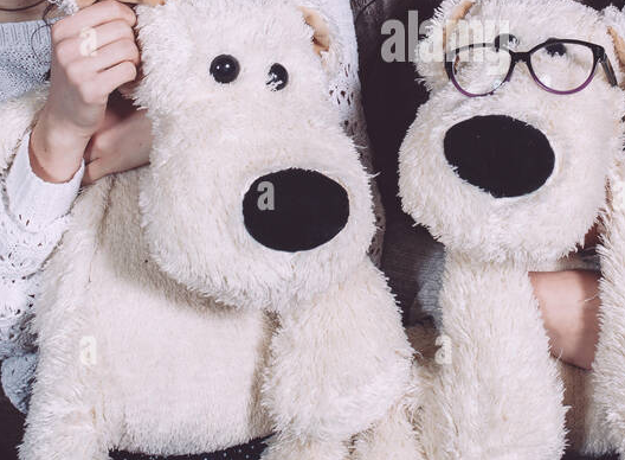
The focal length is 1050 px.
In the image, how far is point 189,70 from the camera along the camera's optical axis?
825 mm

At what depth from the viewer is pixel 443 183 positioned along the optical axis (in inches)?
31.7

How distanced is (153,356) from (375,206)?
0.23 meters

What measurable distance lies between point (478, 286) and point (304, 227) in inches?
7.1

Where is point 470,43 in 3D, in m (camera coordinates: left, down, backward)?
(-0.13, -0.15, -0.85)

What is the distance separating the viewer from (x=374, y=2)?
123 centimetres

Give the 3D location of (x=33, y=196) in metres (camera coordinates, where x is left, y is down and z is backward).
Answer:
(0.23, -0.03, -0.90)

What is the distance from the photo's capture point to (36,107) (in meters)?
0.94

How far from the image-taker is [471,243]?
81cm

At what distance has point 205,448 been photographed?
3.09 feet

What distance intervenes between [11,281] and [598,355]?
50 cm

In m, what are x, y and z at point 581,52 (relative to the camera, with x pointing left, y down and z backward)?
(-0.22, -0.14, -0.83)

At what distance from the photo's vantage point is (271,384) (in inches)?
34.9

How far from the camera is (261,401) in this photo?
3.02 ft

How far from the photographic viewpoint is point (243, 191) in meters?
0.77

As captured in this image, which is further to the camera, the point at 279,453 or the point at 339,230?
the point at 279,453

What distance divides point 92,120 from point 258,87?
15 cm

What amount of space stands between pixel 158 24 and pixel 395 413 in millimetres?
380

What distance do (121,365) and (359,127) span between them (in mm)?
360
